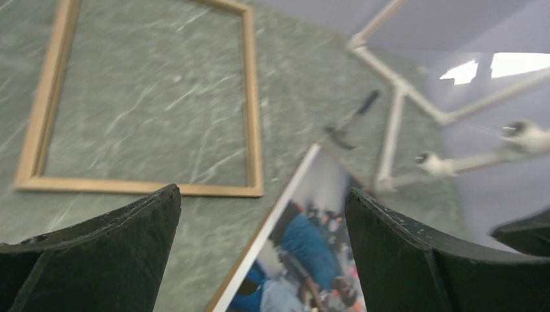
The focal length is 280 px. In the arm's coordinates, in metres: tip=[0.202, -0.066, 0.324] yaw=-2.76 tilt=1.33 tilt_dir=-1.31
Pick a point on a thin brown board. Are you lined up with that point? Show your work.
Thin brown board: at (31, 181)
Going straight down, the gripper lands at: (170, 245)
Offset right in the image ≈ -0.185 m
Offset up in the image ≈ 0.066 m
Image right, in the arm's axes = (cos(yaw), sin(yaw)) = (cos(-2.76), sin(-2.76)) = (-0.928, -0.372)
Image up, in the arm's axes = (-sin(yaw), cos(yaw)) = (0.372, -0.928)
Move = offset right · image right + offset up · image up = -0.185 · (-0.928, -0.372) + 0.066 · (0.372, -0.928) = (0.196, 0.008) m
Goal = tip + move = (0.202, -0.066) + (0.196, 0.008) = (0.398, -0.058) m
Length of the move = √(0.196² + 0.008²) = 0.196 m
Lined up (within 0.02 m)? 0.196 ≥ 0.02, so no
